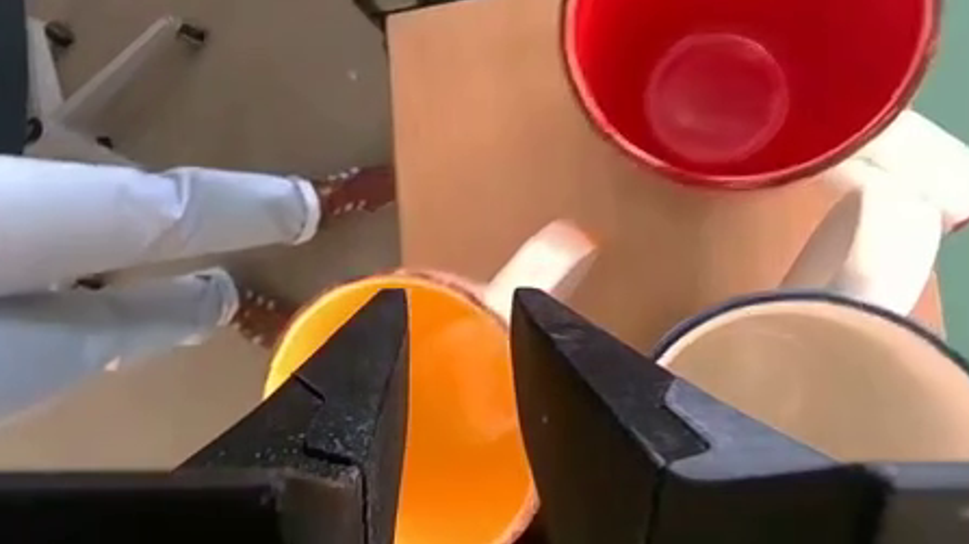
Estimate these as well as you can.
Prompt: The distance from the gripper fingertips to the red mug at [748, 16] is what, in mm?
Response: Around 193 millimetres to the red mug at [748, 16].

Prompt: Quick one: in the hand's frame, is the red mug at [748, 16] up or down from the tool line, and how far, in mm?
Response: You'd move 33 millimetres up.

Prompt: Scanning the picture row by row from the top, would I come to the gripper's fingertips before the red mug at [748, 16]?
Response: No.

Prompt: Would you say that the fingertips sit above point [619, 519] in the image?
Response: Yes.

